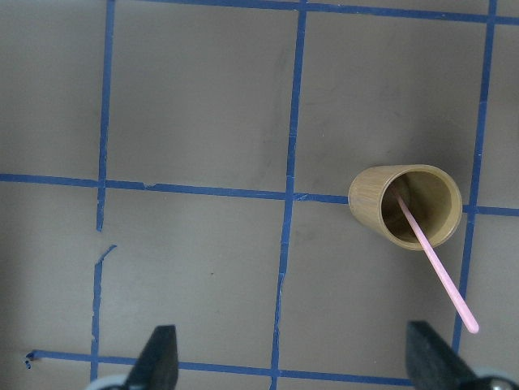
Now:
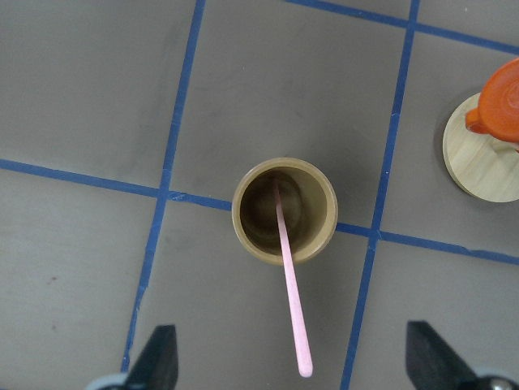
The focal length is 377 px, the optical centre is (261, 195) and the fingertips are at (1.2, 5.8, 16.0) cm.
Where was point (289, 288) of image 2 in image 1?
[436, 268]
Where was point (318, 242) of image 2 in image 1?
[447, 228]
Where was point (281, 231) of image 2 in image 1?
[411, 221]
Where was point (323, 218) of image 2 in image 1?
[447, 207]
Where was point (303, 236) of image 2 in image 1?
[425, 222]
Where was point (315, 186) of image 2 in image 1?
[437, 182]
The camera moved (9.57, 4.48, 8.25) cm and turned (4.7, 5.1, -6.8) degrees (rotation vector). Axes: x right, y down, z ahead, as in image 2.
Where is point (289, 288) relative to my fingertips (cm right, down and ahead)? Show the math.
In image 1: (436, 268)
Lens distortion: small
With the camera's turn undone = (436, 268) rotated by (-4.7, -5.1, 6.8) degrees = (389, 316)
Parallax in x = 389 - 289 = 100 px
Pixels from centre = 389 - 261 = 128 px
Depth = (focal length * move right - pixels from centre * move ahead) / parallax = (377 * 9.57 - 128 * 8.25) / 100 = (3607.89 - 1056) / 100 = 2551.89 / 100 = 25.5 cm
Right of the camera = (x - centre x) * depth / focal length = (289 - 261) * 25.5 / 377 = 1.9 cm
Down from the camera = (y - centre y) * depth / focal length = (288 - 195) * 25.5 / 377 = 6.3 cm
From the fingertips = (right, down, depth) - fingertips = (1.9, 6.3, 25.5) - (1.2, 5.8, 16.0) = (0.7, 0.5, 9.5) cm
Is that point where the fingertips would close? no
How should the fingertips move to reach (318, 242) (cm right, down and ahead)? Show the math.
In image 1: (447, 228)
Lens distortion: small
With the camera's turn undone = (447, 228) rotated by (-4.7, -5.1, 6.8) degrees = (402, 277)
Parallax in x = 402 - 318 = 84 px
Pixels from centre = 402 - 261 = 141 px
Depth = (focal length * move right - pixels from centre * move ahead) / parallax = (377 * 9.57 - 141 * 8.25) / 84 = (3607.89 - 1163.25) / 84 = 2444.64 / 84 = 29.1 cm
Right of the camera = (x - centre x) * depth / focal length = (318 - 261) * 29.1 / 377 = 4.4 cm
Down from the camera = (y - centre y) * depth / focal length = (242 - 195) * 29.1 / 377 = 3.6 cm
From the fingertips = (right, down, depth) - fingertips = (4.4, 3.6, 29.1) - (1.2, 5.8, 16.0) = (3.2, -2.2, 13.1) cm
Is that point where the fingertips would close? no
